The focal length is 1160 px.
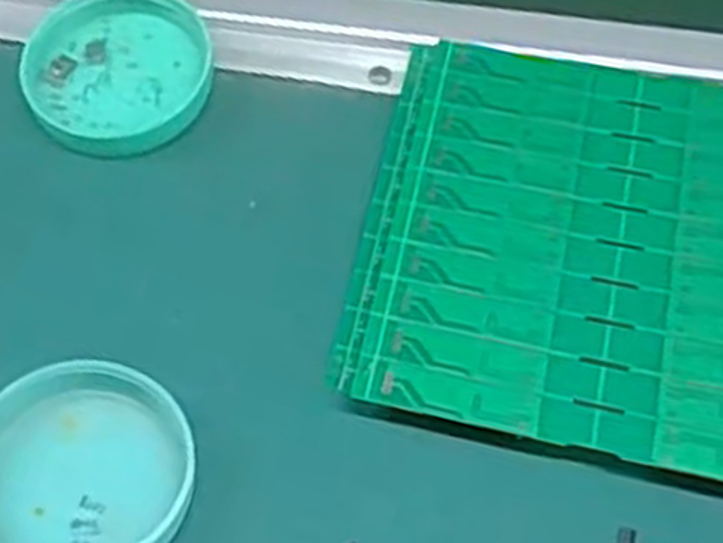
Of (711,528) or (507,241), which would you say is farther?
(507,241)

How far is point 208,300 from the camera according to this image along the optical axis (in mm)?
366

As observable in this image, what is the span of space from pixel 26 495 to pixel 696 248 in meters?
0.213

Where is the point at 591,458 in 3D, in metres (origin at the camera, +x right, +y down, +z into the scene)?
(0.063, 0.052, 0.335)

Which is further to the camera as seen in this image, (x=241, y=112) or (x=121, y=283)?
(x=241, y=112)

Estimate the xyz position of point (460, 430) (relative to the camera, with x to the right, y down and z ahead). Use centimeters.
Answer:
(2.7, 4.6, 33.8)

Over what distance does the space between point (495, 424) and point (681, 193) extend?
10.1cm

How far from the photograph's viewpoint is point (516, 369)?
1.131 feet

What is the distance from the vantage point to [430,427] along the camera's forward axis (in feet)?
1.122

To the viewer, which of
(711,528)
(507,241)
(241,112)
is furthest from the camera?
(241,112)

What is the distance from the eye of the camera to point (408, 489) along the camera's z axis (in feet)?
1.092

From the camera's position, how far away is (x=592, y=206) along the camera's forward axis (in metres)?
0.376

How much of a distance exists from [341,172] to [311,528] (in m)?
0.129

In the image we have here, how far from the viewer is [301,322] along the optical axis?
1.194 feet

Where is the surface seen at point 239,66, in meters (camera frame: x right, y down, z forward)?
(-0.044, -0.073, 0.414)

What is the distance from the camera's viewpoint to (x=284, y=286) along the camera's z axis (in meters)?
0.372

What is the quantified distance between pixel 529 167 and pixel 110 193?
0.449 ft

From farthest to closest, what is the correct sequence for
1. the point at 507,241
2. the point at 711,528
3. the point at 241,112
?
the point at 241,112
the point at 507,241
the point at 711,528

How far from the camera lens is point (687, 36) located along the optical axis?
44.3cm

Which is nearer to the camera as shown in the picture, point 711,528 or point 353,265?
point 711,528

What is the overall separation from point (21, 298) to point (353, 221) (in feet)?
0.365

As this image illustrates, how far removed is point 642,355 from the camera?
350 millimetres
